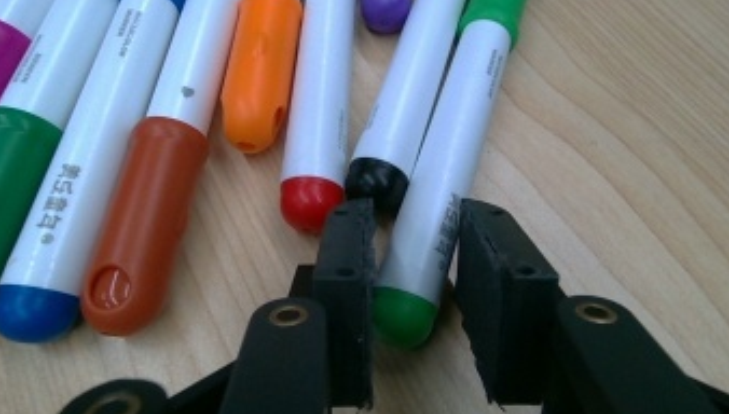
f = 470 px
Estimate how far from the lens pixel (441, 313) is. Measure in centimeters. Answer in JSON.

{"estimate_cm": 10.9}

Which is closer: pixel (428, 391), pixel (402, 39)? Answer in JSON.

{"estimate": "pixel (428, 391)"}

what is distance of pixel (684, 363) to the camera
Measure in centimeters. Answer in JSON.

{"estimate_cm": 10.9}

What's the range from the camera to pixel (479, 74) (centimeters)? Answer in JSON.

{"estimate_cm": 11.0}

